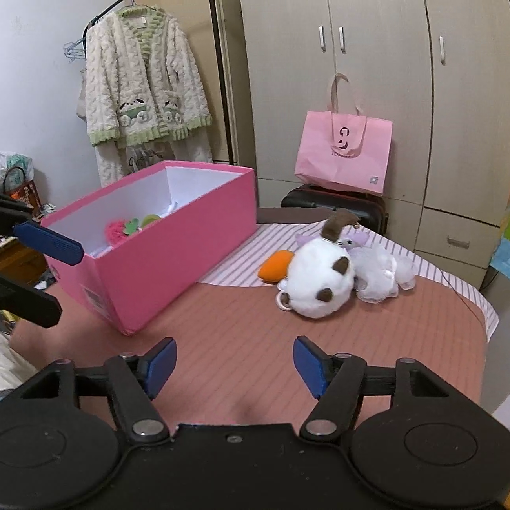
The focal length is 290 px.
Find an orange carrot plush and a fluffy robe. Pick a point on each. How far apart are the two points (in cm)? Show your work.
Orange carrot plush: at (275, 264), depth ≈ 35.7 cm
Fluffy robe: at (143, 90), depth ≈ 96.7 cm
Difference in the image plane ≈ 85.4 cm
Depth difference = 96.7 − 35.7 = 61.0 cm
Straight-line distance = √(difference in the image plane² + depth difference²) = √(85.4² + 61.0²) = 104.9 cm
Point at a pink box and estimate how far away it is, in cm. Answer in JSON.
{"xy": [167, 266], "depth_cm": 33.0}
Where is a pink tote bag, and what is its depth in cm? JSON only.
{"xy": [344, 156], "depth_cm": 85.8}
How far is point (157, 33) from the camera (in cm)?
89.6
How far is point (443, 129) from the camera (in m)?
0.703
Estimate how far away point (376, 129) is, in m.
0.778
